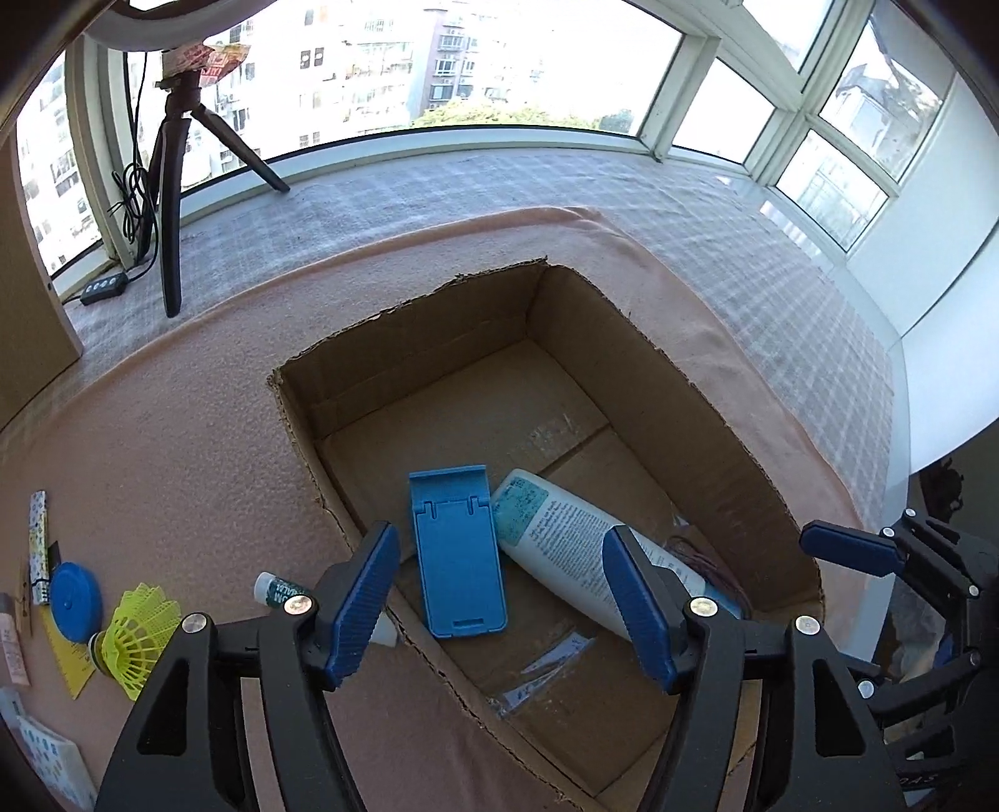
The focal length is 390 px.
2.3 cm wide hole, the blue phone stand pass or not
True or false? false
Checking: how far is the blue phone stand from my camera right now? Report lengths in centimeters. 16.3
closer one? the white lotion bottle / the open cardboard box white lotion bottle
